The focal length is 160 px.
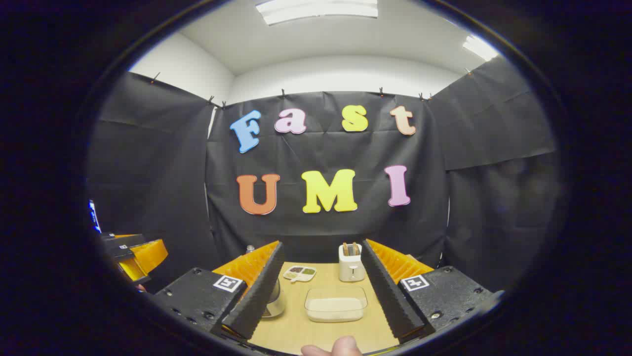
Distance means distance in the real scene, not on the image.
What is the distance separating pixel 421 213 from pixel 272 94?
1.615 metres

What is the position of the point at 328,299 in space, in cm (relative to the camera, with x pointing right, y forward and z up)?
(4.3, 49.4, -57.4)

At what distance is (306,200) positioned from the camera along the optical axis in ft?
3.428

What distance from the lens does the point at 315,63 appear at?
1352 millimetres

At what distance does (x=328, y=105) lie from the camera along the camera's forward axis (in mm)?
1113

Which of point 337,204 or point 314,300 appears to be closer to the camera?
point 314,300

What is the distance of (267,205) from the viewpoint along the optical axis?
1.020 metres

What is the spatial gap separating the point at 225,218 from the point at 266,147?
663mm

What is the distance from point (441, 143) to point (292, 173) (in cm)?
124.0

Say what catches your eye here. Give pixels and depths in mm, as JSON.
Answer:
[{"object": "divided plate", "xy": [299, 273], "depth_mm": 725}, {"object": "white holder", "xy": [351, 263], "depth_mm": 619}]

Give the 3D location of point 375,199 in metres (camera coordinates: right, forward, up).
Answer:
(0.380, 1.008, -0.133)

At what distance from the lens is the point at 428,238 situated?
90.2 cm

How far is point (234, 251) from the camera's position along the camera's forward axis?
96.8 cm

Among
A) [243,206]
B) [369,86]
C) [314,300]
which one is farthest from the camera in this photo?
[369,86]

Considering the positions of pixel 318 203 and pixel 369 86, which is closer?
pixel 318 203

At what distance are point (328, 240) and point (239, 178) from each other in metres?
0.786

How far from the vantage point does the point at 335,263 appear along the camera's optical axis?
37.43 inches

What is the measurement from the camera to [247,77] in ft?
4.560
